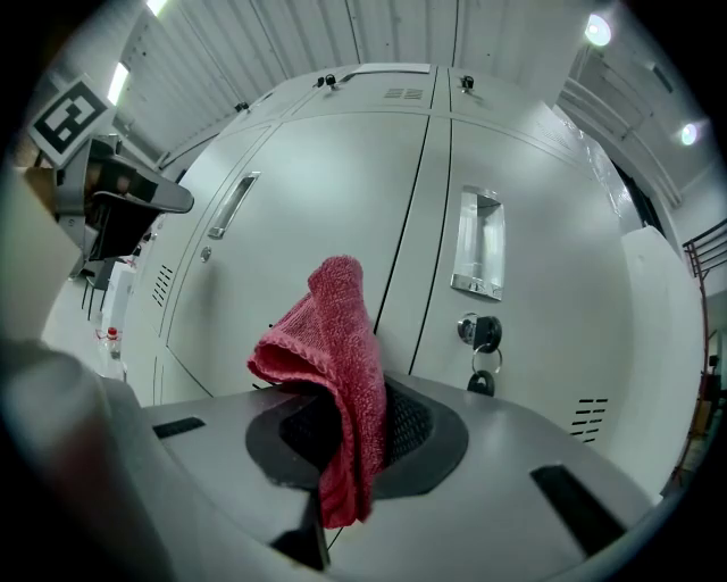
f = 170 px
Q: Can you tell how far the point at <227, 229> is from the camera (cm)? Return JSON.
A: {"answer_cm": 17.2}
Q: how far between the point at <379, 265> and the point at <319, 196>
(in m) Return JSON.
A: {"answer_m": 0.098}
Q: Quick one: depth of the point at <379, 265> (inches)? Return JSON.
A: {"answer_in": 5.1}
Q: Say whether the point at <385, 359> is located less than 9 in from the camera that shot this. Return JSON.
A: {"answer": true}
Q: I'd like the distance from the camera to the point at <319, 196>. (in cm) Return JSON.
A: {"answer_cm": 15.8}
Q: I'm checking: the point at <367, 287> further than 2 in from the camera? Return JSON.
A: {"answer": true}
